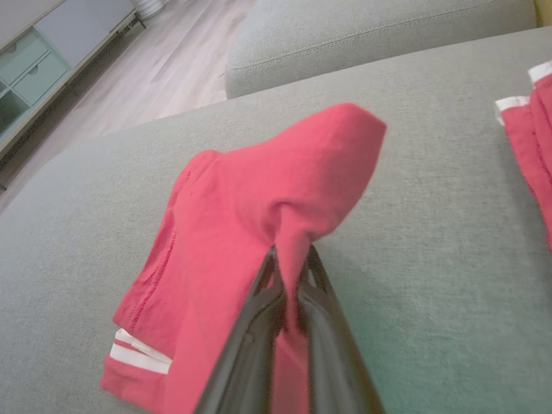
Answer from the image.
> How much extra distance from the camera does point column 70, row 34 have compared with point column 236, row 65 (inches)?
About 60 inches.
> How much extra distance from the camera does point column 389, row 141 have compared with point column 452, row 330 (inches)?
About 4 inches.
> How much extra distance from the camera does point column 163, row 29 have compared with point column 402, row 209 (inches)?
About 90 inches.
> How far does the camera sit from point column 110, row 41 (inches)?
About 110 inches.
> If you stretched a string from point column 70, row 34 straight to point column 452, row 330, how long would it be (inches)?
About 112 inches.
